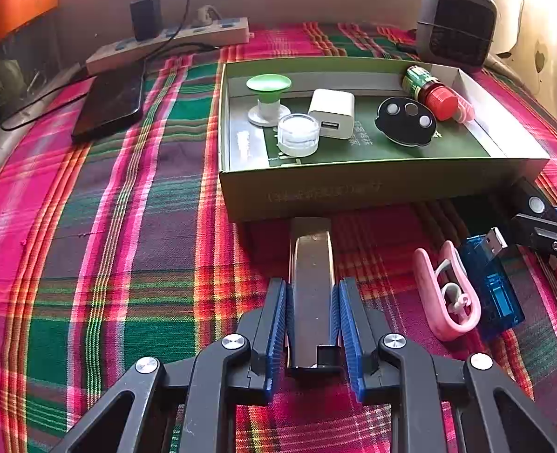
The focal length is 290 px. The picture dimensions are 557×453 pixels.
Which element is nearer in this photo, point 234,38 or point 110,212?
point 110,212

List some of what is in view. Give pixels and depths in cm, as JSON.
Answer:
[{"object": "plaid cloth", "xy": [124, 246], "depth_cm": 14.9}, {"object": "green box", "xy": [357, 187], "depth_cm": 14.2}, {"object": "flat metal bar", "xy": [310, 269], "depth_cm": 12.5}, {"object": "black remote", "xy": [532, 199], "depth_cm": 13.8}]

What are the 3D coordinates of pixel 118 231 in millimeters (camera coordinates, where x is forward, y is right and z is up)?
(156, -98, -4)

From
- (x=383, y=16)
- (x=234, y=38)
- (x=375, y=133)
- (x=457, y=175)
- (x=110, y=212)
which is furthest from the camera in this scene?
(x=383, y=16)

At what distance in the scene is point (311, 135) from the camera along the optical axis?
6.88 inches

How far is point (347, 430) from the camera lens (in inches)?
3.69

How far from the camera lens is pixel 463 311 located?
0.358ft

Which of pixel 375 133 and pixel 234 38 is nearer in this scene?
pixel 375 133

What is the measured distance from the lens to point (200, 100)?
0.238 meters

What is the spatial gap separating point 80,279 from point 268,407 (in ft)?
0.403

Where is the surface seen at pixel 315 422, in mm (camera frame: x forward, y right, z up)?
(97, 13, -80)

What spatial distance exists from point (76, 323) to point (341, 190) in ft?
0.527

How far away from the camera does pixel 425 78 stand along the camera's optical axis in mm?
209

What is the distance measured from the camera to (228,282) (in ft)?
0.447

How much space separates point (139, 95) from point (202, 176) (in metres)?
0.142

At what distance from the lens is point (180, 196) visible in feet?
0.557

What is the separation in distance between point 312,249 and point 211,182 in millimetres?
81

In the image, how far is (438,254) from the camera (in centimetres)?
14.1
